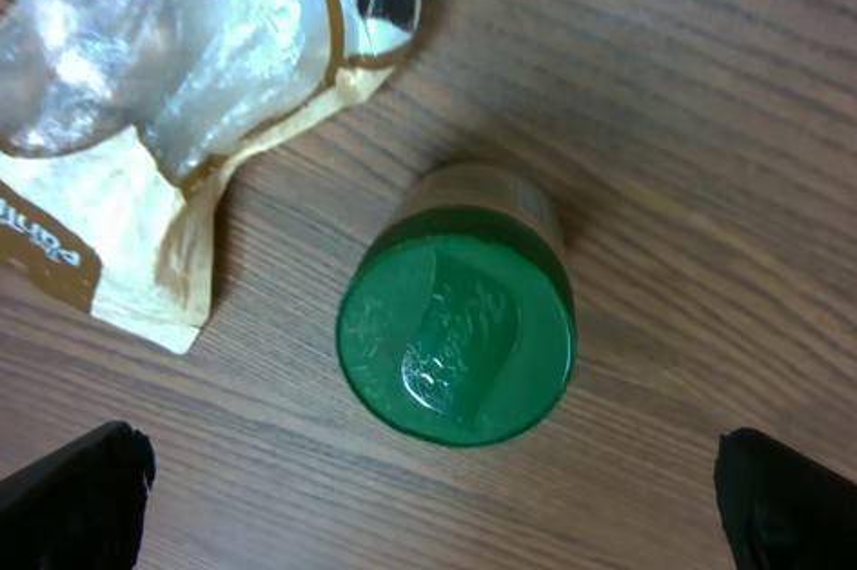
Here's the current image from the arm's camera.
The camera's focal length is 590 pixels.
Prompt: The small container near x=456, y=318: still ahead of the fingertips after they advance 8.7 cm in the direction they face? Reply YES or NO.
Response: NO.

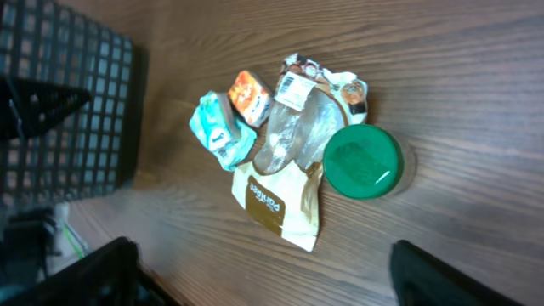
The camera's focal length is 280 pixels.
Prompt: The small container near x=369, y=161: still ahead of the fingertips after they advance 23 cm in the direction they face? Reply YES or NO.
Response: NO.

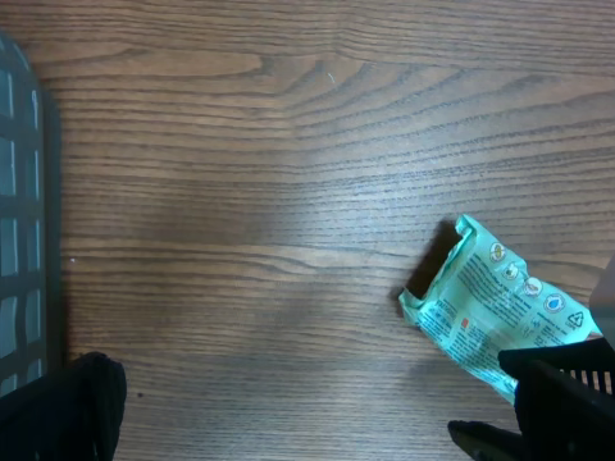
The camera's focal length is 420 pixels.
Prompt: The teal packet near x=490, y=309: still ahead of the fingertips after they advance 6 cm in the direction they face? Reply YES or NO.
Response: YES.

